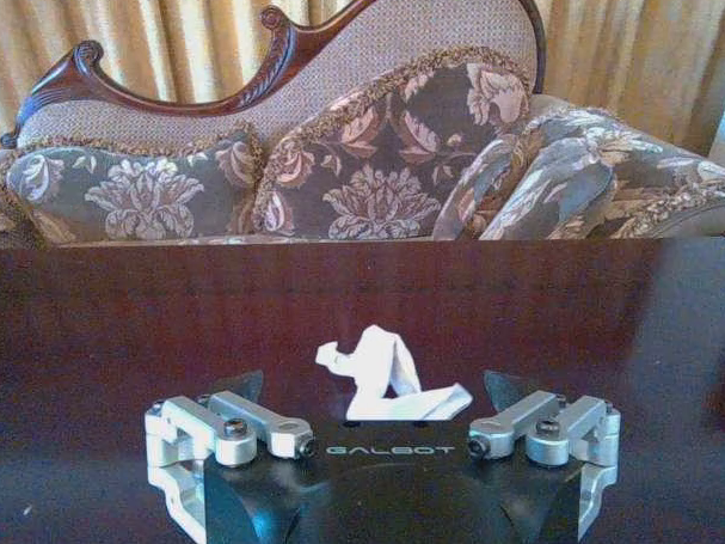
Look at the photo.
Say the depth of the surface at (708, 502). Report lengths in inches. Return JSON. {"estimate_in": 7}
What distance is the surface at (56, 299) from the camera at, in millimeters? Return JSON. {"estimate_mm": 318}
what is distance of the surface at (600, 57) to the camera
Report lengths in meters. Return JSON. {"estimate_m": 1.95}
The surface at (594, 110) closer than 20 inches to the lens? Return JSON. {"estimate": false}
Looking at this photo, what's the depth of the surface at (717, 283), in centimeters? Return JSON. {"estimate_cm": 33}
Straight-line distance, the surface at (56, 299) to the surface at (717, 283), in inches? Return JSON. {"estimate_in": 18}
